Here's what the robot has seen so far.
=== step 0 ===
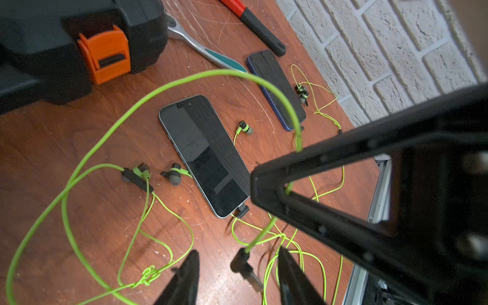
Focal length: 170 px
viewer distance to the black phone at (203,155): 0.215 m
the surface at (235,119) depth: 0.262 m
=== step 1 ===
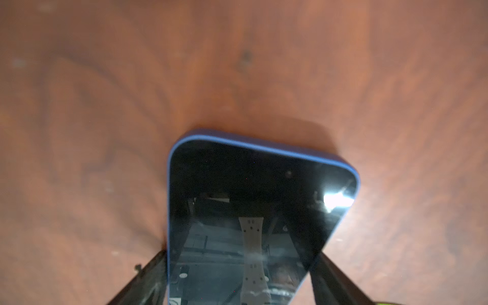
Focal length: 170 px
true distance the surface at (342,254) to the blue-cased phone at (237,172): 0.086 m
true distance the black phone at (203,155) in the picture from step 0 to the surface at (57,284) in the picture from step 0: 0.161 m
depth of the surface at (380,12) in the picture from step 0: 0.358 m
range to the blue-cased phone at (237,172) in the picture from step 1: 0.062 m
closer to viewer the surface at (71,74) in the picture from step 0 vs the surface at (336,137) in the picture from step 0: the surface at (336,137) in the picture from step 0
